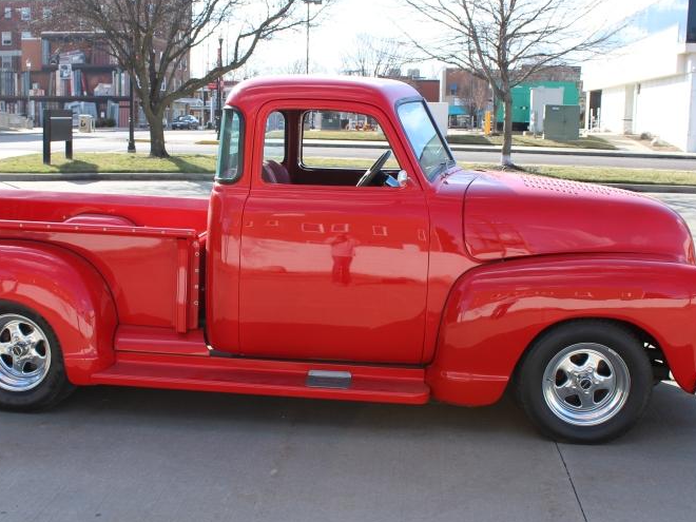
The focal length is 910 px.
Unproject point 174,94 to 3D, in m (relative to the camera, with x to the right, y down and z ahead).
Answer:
(-4.98, -4.78, 25.86)

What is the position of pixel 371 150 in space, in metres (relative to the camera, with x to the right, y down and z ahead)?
(0.15, -0.71, 5.85)

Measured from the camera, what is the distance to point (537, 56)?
25107 millimetres

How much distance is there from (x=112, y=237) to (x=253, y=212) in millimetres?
846

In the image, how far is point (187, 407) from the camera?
5.52 metres

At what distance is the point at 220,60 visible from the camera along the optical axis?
2742 centimetres

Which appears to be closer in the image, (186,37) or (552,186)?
(552,186)

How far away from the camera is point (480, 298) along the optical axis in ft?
15.9

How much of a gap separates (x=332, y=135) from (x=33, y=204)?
266 cm

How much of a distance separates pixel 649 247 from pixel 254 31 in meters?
21.9

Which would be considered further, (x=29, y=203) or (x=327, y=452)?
(x=29, y=203)

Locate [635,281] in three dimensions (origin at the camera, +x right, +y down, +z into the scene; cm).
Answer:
(149, 10, 484)

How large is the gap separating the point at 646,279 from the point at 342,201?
1646 mm

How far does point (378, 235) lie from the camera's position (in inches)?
195

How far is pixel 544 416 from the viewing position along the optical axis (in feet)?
16.5

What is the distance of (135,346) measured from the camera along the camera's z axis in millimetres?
5164

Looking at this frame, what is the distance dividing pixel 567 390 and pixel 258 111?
7.54ft

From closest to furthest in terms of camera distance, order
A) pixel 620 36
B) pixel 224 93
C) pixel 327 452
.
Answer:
pixel 327 452 → pixel 620 36 → pixel 224 93

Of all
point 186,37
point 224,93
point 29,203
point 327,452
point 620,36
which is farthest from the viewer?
point 224,93

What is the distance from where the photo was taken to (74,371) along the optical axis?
5.05 metres

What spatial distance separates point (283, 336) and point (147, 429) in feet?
3.09

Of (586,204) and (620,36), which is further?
(620,36)

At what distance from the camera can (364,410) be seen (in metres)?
5.56
